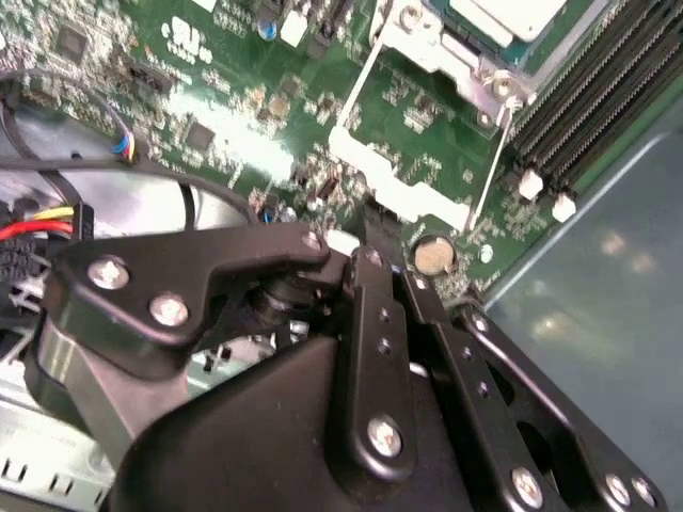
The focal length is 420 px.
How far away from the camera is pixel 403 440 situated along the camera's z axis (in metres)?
0.065

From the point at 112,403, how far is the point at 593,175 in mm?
207

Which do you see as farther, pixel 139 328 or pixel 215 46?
pixel 215 46

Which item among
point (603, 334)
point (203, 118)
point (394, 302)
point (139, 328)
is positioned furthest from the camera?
point (203, 118)

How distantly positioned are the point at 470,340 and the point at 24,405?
162mm

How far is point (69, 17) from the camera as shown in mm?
161

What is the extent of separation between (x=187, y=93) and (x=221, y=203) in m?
0.057

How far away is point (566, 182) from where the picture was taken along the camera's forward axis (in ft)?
0.619

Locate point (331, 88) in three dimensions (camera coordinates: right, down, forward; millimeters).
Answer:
(-4, -69, 175)

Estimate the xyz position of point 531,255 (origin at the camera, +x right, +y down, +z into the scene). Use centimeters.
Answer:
(9.6, 0.1, 21.1)

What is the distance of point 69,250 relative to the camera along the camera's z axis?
0.228 ft

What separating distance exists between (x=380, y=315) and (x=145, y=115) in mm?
145

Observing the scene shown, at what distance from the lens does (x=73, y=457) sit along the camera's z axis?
0.552 ft

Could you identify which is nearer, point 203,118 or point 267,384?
point 267,384

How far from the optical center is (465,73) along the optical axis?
16.4cm

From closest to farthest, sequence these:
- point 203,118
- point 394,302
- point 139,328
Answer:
1. point 139,328
2. point 394,302
3. point 203,118

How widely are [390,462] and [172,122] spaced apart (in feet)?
0.554

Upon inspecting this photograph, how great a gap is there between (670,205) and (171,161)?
206 mm

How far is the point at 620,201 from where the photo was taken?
18.0cm

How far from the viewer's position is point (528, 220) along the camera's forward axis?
205 millimetres

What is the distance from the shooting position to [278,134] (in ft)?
0.604

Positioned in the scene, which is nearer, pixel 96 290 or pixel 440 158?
pixel 96 290

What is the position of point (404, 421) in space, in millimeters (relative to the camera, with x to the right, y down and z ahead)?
(11, 27, 68)
